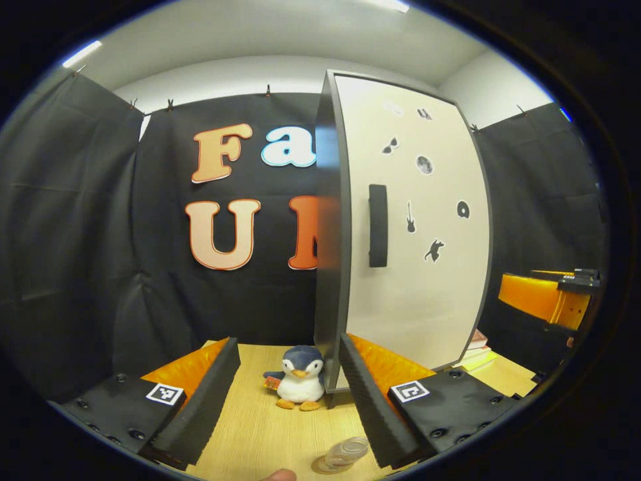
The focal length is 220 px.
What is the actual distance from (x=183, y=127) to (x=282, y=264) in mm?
897

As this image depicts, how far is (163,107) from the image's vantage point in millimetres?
705

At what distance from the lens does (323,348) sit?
0.470 metres

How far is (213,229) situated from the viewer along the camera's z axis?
0.785 metres

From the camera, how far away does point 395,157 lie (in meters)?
0.349

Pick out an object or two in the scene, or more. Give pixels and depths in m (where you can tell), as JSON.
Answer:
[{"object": "plush penguin", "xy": [298, 384], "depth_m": 0.420}, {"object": "wooden table", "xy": [260, 434]}, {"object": "bottle", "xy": [344, 454]}]

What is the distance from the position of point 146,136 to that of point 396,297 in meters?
1.227

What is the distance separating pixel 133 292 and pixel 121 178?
22.10 inches

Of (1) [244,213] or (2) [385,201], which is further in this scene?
(1) [244,213]

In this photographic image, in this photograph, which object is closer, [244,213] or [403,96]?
[403,96]

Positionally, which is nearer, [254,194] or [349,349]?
[349,349]

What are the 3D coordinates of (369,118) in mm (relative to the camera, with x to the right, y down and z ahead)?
(103, -264, 346)

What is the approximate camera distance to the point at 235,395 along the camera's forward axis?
1.443 feet

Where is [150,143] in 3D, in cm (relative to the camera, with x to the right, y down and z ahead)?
(-78.3, -54.4, 68.6)

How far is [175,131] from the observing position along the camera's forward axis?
2.449ft

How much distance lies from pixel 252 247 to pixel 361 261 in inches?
21.88

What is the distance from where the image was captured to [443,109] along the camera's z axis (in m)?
0.362

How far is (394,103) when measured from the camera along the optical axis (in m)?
0.350
